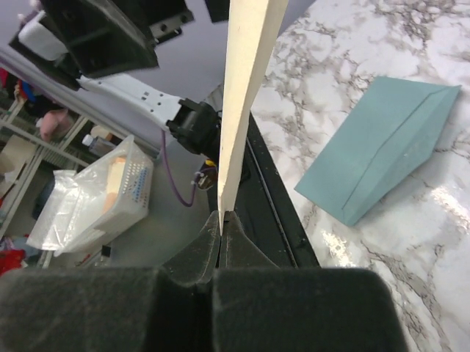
the envelope at (389,133) major axis length (cm)	21.8
the soap bottle at (98,146) z-depth (cm)	90.1
camera range to the envelope at (389,133) (cm)	38.9
